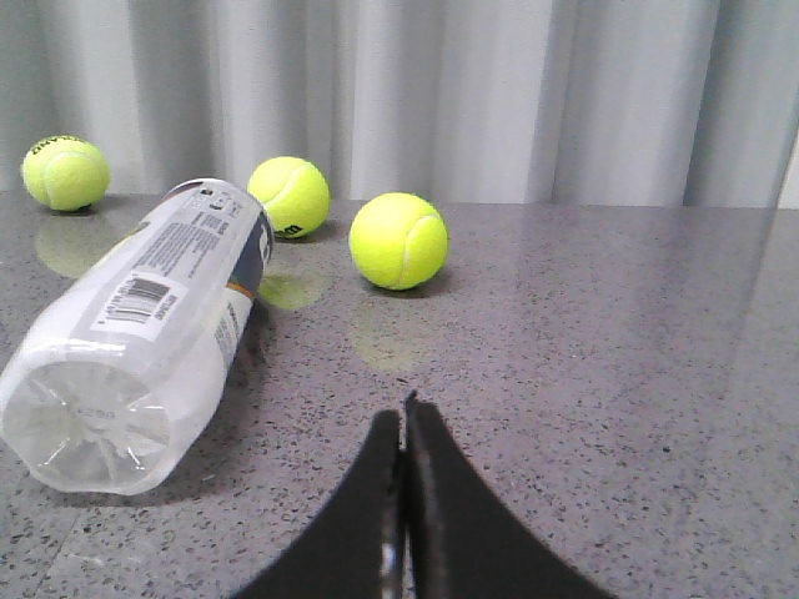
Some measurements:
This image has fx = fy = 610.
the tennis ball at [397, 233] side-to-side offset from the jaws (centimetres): 0.4 left
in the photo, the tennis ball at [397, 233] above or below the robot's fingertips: above
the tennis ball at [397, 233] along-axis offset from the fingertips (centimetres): 28.6
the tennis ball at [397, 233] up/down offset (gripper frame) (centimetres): 3.7 down
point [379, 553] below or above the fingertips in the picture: below
